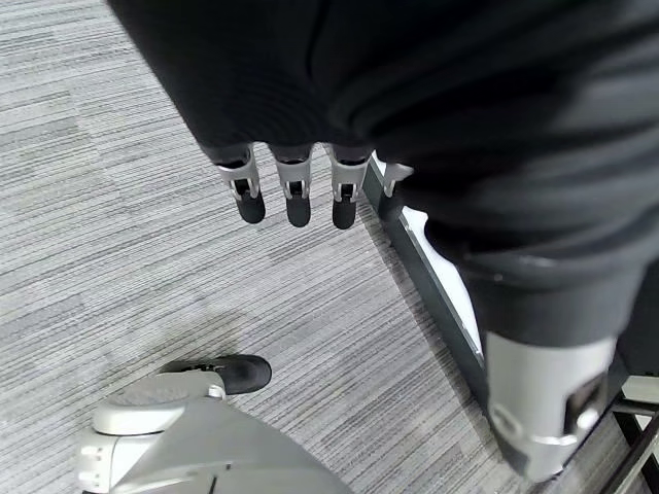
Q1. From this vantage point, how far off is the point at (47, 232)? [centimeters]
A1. 54.5

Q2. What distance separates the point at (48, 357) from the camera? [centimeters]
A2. 51.1

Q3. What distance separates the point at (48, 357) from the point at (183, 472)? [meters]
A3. 0.518

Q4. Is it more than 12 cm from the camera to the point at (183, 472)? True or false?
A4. true

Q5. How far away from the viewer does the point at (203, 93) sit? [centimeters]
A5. 7.4

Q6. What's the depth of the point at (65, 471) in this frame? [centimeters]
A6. 48.9

